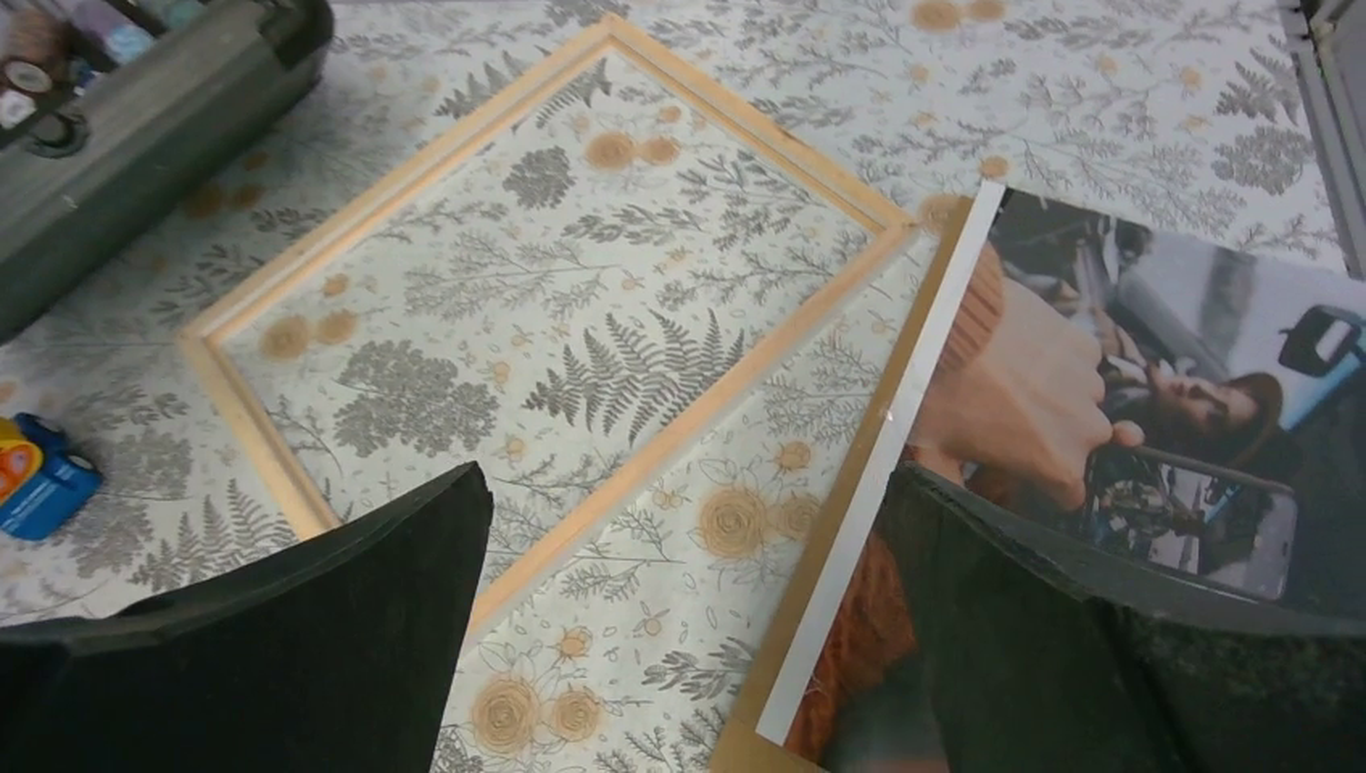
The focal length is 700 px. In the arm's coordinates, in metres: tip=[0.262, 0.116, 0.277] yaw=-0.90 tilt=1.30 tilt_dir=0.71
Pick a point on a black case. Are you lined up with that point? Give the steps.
Black case: pixel (173, 113)
Spot straight below the gripper: (758, 621)
Offset right in the image ≈ -0.315 m
Offset up in the image ≈ 0.266 m
Image right, in the arm's axes = (cos(yaw), sin(yaw)) = (cos(-0.90), sin(-0.90)) = (0.622, -0.783)
Image up, in the arm's axes = (-sin(yaw), cos(yaw)) = (0.783, 0.622)
Move = offset right × image right + offset up × image up = -0.315 × (0.622, -0.783) + 0.266 × (0.783, 0.622) = (0.012, 0.412) m
Goal = tip + move = (0.262, 0.116) + (0.012, 0.412) = (0.274, 0.528) m
Distance to move = √(0.012² + 0.412²) = 0.412 m
Lined up (within 0.02 m)? 0.412 ≥ 0.02, so no
